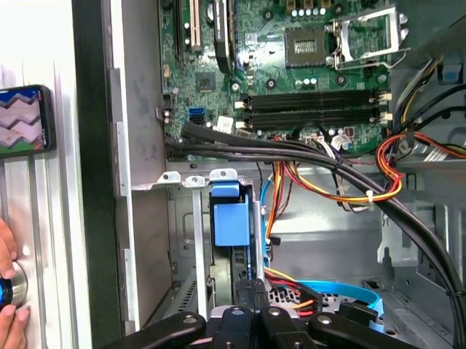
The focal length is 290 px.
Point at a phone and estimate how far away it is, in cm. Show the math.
Location: (26, 108)
Edge pixels: (23, 86), (28, 153)
Apparent span = sqrt((28 - 23)^2 + (153 - 86)^2) = 67 px
Physical span ≈ 7.9 cm
Distance from the camera = focal length * physical span / apparent span = 290 * 7.9 / 67 = 34.2 cm
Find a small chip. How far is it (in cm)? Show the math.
Location: (204, 79)
Edge pixels: (196, 82), (215, 82)
Apparent span = 215 - 196 = 19 px
Physical span ≈ 2.1 cm
Distance from the camera = focal length * physical span / apparent span = 290 * 2.1 / 19 = 32.1 cm
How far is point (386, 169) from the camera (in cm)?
26.9
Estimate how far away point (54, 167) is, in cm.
35.1
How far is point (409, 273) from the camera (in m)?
0.283
